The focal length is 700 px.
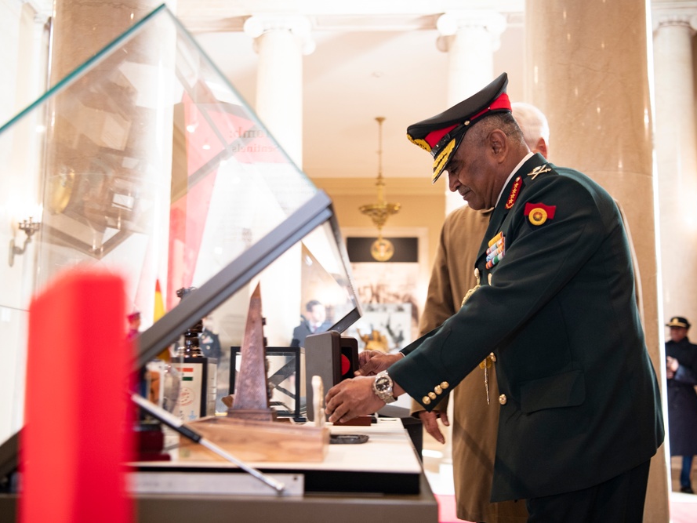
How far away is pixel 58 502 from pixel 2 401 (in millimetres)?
324

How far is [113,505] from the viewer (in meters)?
0.83

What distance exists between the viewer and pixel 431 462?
348 inches

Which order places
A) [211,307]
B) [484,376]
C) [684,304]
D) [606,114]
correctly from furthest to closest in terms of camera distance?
1. [684,304]
2. [606,114]
3. [484,376]
4. [211,307]

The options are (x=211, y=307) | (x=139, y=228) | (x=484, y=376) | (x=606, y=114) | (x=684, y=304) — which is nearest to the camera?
(x=211, y=307)

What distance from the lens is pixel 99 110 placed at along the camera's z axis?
47.0 inches

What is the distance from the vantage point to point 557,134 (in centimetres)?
339

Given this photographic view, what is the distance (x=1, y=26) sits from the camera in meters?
7.56

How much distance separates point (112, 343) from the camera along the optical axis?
0.84 metres

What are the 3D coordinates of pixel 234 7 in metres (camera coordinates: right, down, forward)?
(-1.46, -3.26, 9.06)

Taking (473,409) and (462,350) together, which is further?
(473,409)

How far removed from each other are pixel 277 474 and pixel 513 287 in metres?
0.74

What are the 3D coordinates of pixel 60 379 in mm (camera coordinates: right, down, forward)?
(-339, 139, 832)

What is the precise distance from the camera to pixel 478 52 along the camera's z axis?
335 inches

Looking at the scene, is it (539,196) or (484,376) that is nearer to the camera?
(539,196)

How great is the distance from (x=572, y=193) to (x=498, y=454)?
0.64m

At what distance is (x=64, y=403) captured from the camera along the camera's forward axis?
836 millimetres

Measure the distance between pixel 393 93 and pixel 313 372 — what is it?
11.0 metres

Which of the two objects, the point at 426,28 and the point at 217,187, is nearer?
the point at 217,187

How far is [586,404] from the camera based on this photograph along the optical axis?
1.54 meters

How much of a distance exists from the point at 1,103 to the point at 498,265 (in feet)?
23.9

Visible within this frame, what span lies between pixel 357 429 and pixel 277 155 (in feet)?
2.39

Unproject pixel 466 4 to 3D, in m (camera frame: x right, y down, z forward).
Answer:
(1.47, -3.19, 8.72)
